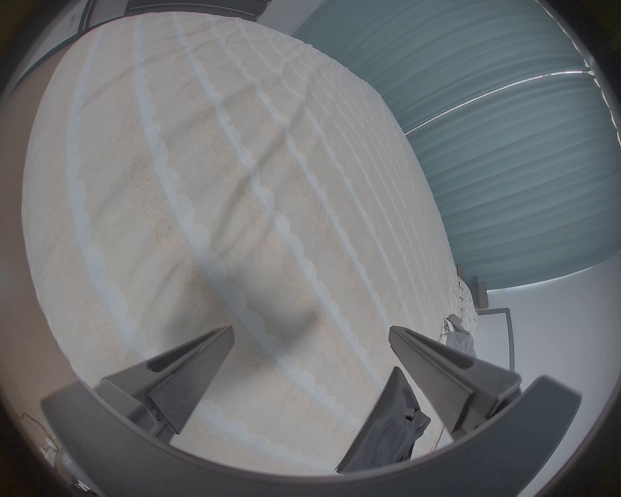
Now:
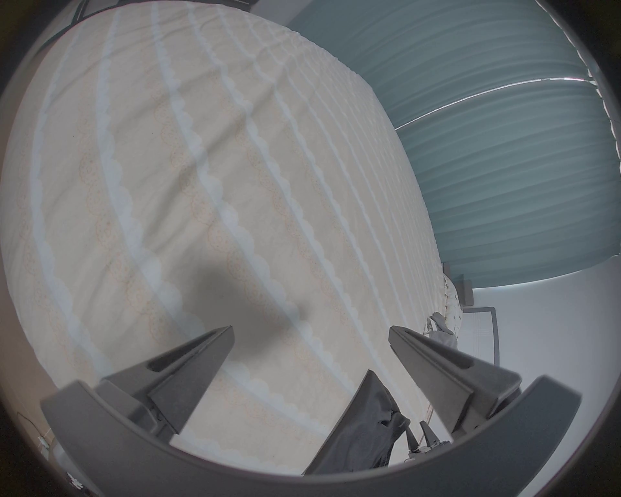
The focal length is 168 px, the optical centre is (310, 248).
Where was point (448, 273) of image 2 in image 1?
[462, 276]
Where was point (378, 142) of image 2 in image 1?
[392, 150]
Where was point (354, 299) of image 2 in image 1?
[382, 299]
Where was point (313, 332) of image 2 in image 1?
[351, 328]
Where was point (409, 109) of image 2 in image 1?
[418, 114]
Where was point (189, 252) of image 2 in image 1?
[250, 256]
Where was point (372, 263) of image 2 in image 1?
[395, 265]
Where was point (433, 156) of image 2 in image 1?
[443, 159]
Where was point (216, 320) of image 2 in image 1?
[275, 318]
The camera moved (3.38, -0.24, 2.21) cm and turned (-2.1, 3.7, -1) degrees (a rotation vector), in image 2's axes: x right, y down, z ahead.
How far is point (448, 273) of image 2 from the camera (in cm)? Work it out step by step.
Match in image 1: (462, 276)
Lens distortion: too large to triangulate
Depth ≈ 136.4 cm
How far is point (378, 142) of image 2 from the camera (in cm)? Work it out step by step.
Match in image 1: (392, 150)
Lens distortion: too large to triangulate
Depth ≈ 49.0 cm
